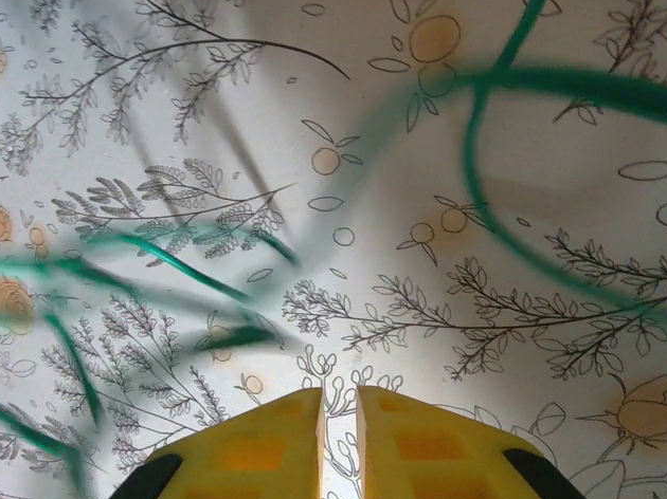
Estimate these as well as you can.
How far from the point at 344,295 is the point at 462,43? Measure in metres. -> The distance of the point at 462,43 from the point at 344,295 is about 0.075m.
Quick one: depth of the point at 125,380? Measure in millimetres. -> The range from the camera to the point at 125,380 is 171mm.
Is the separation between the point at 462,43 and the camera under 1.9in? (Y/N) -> N.
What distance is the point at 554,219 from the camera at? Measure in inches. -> The z-distance from the camera to the point at 554,219 is 3.9in.
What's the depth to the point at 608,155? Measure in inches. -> The point at 608,155 sits 3.7in from the camera.
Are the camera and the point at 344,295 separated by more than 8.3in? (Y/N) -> N.
